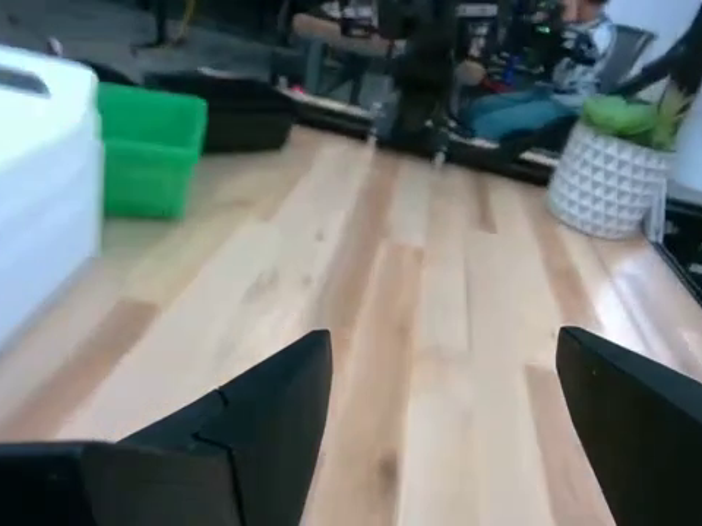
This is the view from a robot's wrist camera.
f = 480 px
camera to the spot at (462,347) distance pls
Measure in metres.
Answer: About 0.362m.
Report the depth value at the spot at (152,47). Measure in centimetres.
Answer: About 396.6cm.
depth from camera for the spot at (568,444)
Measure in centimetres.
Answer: About 29.5cm.
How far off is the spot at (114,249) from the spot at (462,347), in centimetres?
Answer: About 28.4cm.
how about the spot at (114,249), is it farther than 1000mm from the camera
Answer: No.
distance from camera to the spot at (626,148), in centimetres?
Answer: About 54.4cm.
